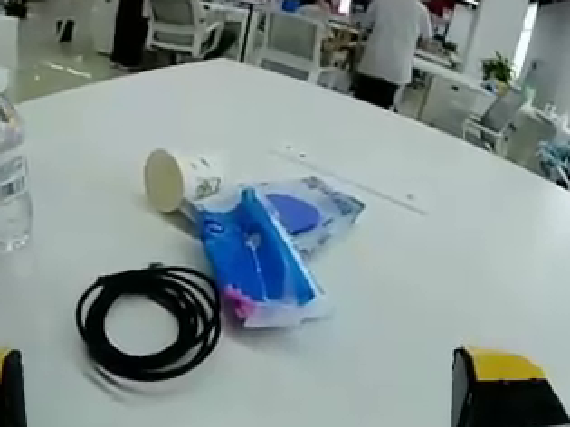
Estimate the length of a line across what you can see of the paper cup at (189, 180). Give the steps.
Physical size ≈ 9.2 cm
Opposite edges: (145, 180), (223, 180)
Size in pixels = 223 − 145 = 78 px
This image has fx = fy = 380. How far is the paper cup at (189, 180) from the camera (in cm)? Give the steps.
Depth = focal length × physical size ÷ size in pixels = 380 × 9.2 ÷ 78 = 44.8 cm
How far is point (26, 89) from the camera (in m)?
2.947
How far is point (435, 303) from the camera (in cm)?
37.2
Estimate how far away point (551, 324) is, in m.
0.349
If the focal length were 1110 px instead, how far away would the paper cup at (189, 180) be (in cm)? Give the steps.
Depth = focal length × physical size ÷ size in pixels = 1110 × 9.2 ÷ 78 = 130.9 cm
